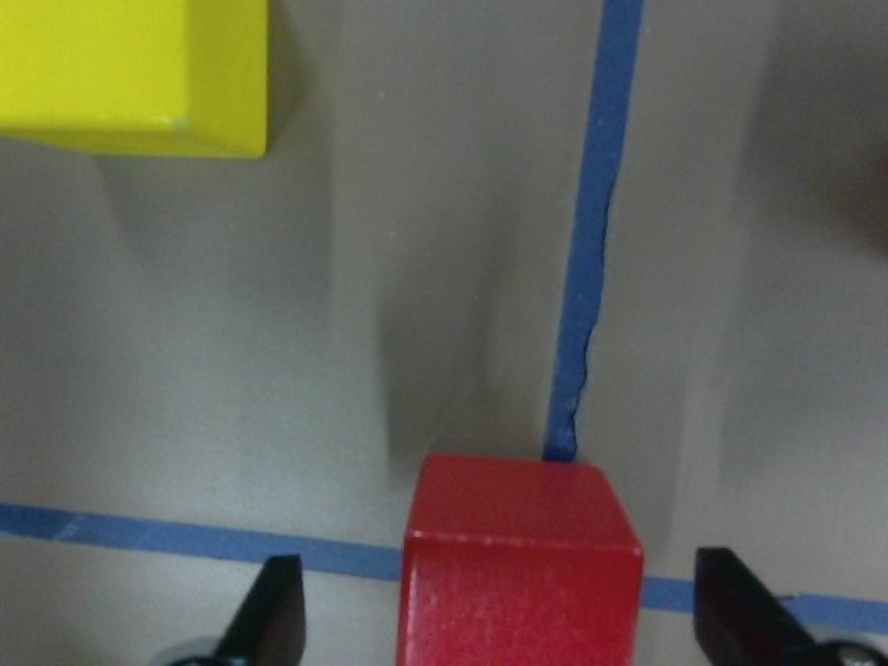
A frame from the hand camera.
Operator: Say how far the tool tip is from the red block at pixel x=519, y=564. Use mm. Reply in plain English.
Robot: Right now, the red block at pixel x=519, y=564 is 31 mm from the gripper tips.
